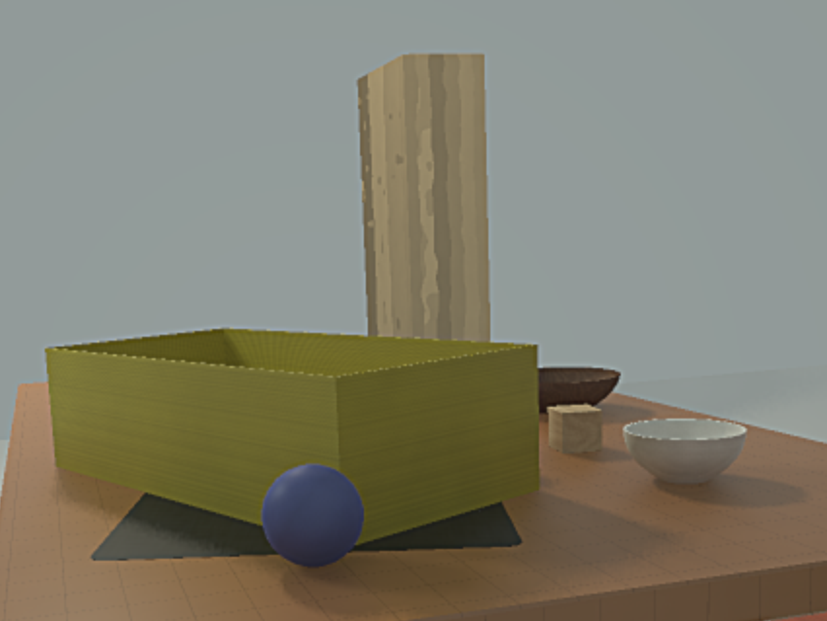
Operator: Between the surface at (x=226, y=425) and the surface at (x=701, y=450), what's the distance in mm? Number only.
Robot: 327
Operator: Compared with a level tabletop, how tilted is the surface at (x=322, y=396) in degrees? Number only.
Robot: 90
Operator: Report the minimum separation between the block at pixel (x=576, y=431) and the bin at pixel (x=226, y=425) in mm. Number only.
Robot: 111
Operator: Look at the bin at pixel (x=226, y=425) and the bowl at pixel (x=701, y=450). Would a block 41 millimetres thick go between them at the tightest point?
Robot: yes
